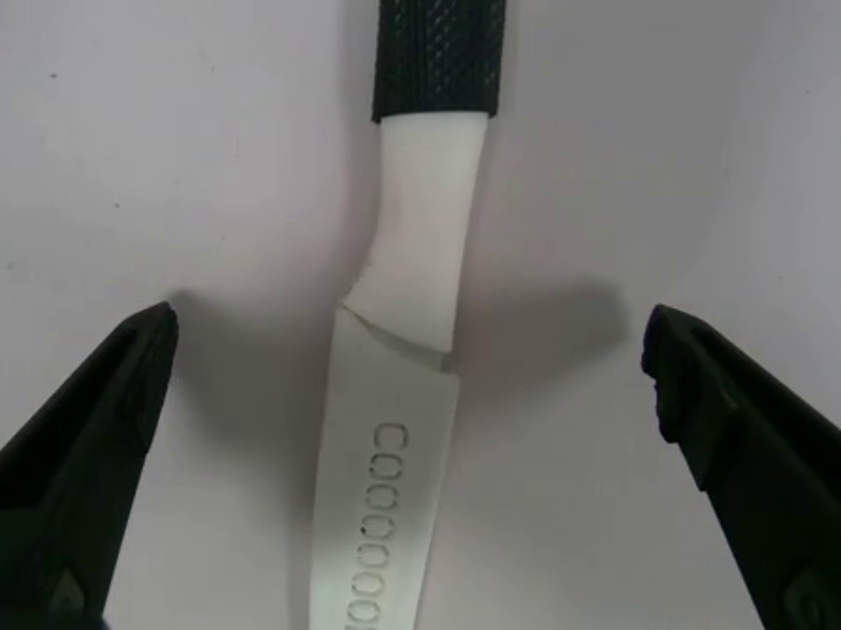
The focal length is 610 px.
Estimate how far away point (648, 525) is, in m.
0.144
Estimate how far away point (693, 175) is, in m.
0.124
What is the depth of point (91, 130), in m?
0.120
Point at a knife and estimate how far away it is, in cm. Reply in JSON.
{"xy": [394, 382], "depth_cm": 12.2}
